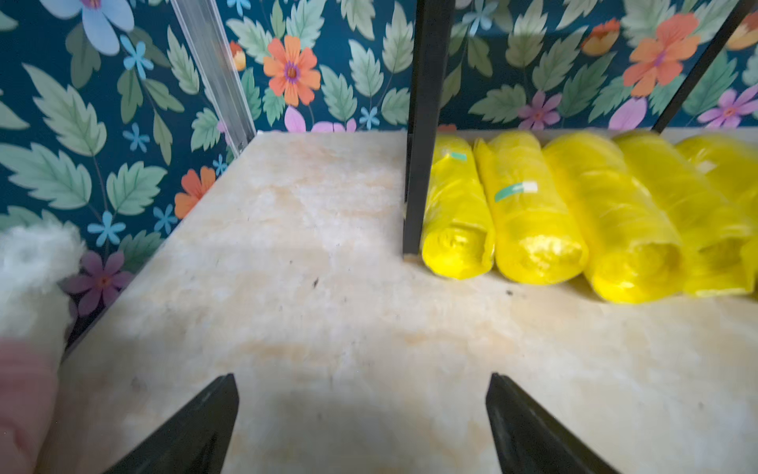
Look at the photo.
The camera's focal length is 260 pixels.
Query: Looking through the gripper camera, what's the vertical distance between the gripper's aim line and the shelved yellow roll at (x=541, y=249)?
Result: 0.2 inches up
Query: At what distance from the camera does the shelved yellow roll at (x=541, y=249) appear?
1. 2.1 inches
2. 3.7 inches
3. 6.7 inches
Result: 3
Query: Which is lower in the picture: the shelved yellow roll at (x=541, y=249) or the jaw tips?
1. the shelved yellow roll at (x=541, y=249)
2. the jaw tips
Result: 2
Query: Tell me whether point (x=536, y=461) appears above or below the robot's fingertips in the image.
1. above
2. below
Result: 2
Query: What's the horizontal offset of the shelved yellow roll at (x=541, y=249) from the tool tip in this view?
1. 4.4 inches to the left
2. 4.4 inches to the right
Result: 2
